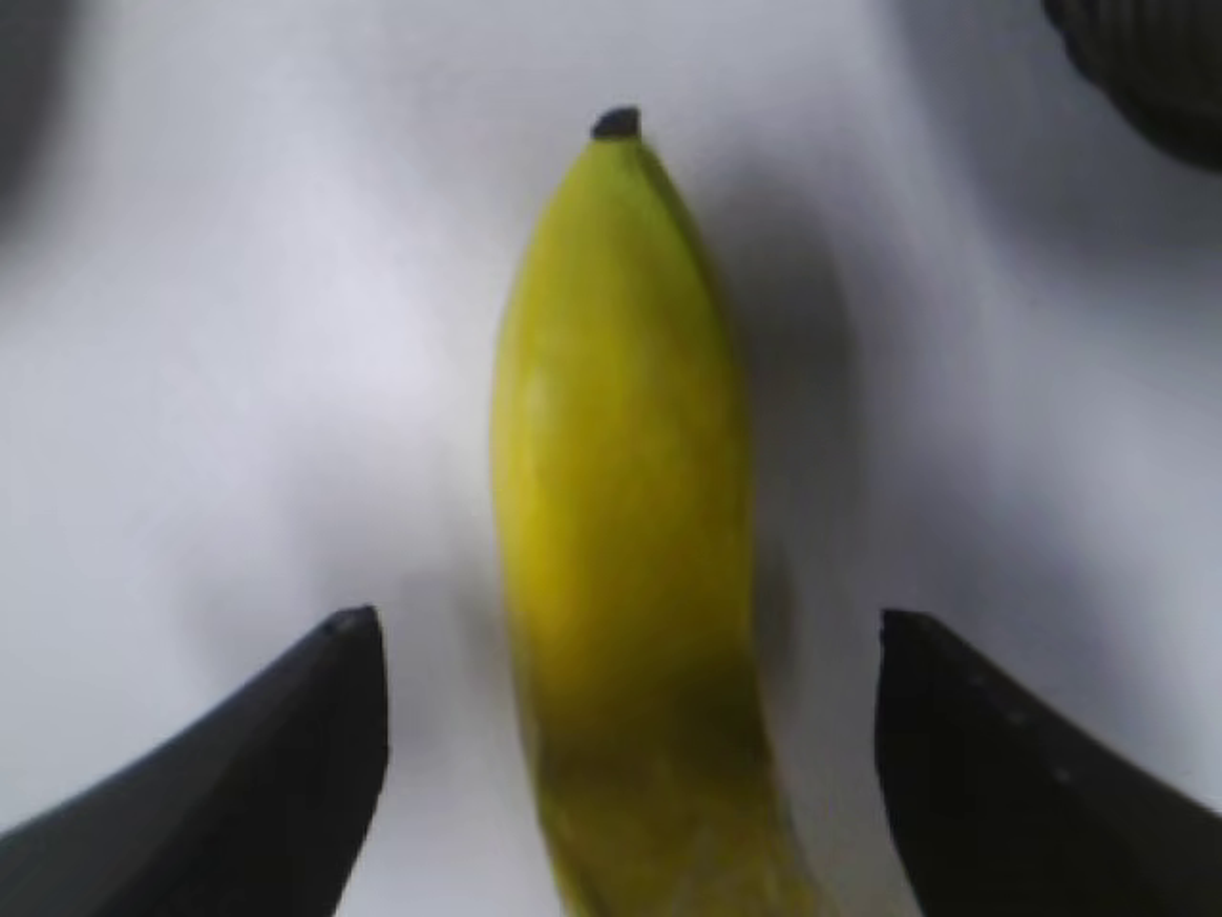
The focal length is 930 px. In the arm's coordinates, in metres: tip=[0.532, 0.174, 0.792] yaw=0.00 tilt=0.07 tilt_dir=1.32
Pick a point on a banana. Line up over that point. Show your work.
Banana: pixel (621, 497)
Where the gripper would land: (633, 685)
Offset right in the picture ~ -0.002 m
Offset up in the picture ~ 0.027 m
Picture right, in the arm's axes = (cos(yaw), sin(yaw)) = (cos(0.00), sin(0.00)) = (1.000, 0.000)
Picture up, in the arm's axes = (-sin(yaw), cos(yaw)) = (0.000, 1.000)
Move = offset right * picture right + offset up * picture up = -0.002 * (1.000, 0.000) + 0.027 * (0.000, 1.000) = (-0.002, 0.027) m
Goal = tip + move = (0.532, 0.174) + (-0.002, 0.027) = (0.530, 0.201) m
Distance to move = sqrt((-0.002)**2 + 0.027**2) = 0.027 m
Lined up before the move (within 0.02 m)? 0.027 >= 0.02, so no
